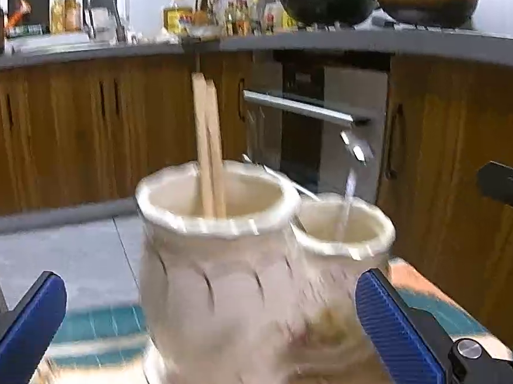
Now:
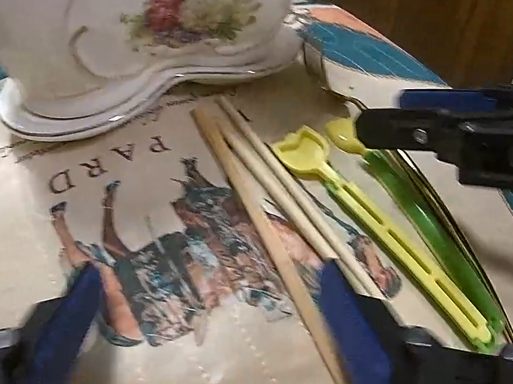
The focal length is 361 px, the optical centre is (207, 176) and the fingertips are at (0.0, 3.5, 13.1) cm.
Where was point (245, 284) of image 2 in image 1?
out of view
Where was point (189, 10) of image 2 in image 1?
[315, 335]
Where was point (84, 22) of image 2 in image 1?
[251, 358]
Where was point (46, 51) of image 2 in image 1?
[218, 371]
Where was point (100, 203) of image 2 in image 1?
out of view
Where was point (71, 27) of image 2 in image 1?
[242, 361]
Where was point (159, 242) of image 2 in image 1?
out of view
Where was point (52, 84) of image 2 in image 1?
out of view
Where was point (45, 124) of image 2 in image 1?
out of view
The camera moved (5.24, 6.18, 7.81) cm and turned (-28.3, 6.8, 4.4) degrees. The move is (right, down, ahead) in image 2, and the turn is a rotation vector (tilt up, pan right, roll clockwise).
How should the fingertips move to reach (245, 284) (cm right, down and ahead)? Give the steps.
In image 1: out of view, so can't triangulate
Estimated depth ≈ 12.6 cm
Right of the camera = (x − centre x) × depth ÷ focal length = (245 − 207) × 12.6 ÷ 361 = 1.3 cm
Down from the camera = (y − centre y) × depth ÷ focal length = (284 − 176) × 12.6 ÷ 361 = 3.8 cm
From the fingertips = (right, down, depth) − fingertips = (1.3, 3.8, 12.6) − (0.0, 3.5, 13.1) = (1.3, 0.3, -0.5) cm
Would closing now pinch that exact spot? yes
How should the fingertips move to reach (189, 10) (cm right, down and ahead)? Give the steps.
In image 1: (315, 335)
Lens distortion: too large to triangulate
Estimated depth ≈ 15.3 cm
Right of the camera ≈ -0.8 cm
Down from the camera ≈ -7.6 cm
From the fingertips = (right, down, depth) − fingertips = (-0.8, -7.6, 15.3) − (0.0, 3.5, 13.1) = (-0.8, -11.1, 2.2) cm
Would closing now pinch that exact spot? no
